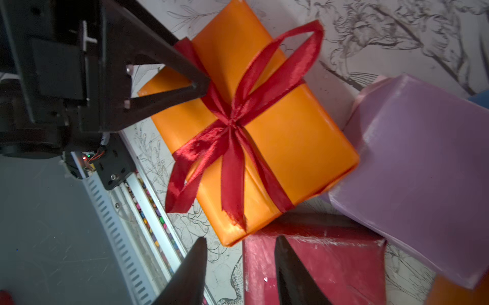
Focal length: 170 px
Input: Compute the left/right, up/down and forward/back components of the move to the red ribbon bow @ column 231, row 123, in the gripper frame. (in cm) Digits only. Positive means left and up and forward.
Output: [0.9, 3.9, 8.2]
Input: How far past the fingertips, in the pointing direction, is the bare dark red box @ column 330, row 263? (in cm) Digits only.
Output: 4.0
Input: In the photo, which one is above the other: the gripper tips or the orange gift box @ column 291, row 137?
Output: the orange gift box @ column 291, row 137
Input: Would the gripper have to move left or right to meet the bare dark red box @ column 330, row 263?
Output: right
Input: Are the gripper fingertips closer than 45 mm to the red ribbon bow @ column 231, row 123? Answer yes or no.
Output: no
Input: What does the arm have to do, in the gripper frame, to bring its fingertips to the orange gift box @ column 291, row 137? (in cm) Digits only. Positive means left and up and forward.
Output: [-4.2, 3.2, 7.2]
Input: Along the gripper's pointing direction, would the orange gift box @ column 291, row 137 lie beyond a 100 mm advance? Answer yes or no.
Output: no
